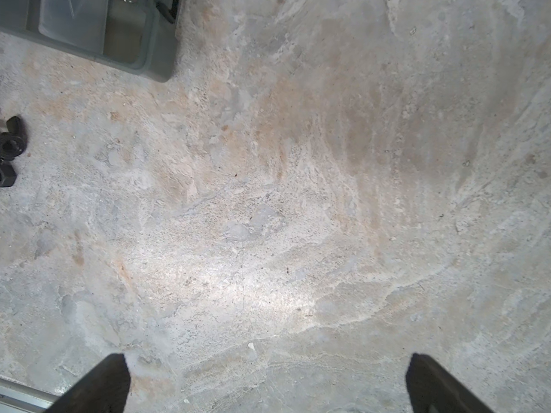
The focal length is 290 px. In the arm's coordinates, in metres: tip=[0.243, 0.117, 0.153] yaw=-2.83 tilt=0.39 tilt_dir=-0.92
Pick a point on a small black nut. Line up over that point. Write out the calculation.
Small black nut: pixel (1, 172)
Going straight down, the gripper lands at: (286, 253)
Offset right in the picture ≈ -0.244 m
Offset up in the picture ≈ 0.063 m
Picture right, in the arm's axes = (cos(yaw), sin(yaw)) = (cos(-2.83), sin(-2.83)) = (-0.952, -0.307)
Picture up, in the arm's axes = (-sin(yaw), cos(yaw)) = (0.307, -0.952)
Move = offset right × picture right + offset up × picture up = -0.244 × (-0.952, -0.307) + 0.063 × (0.307, -0.952) = (0.252, 0.015) m
New position = tip + move = (0.243, 0.117) + (0.252, 0.015) = (0.495, 0.132) m
Distance to move = √(0.252² + 0.015²) = 0.252 m
Already lined up (within 0.02 m)? 0.252 ≥ 0.02, so no
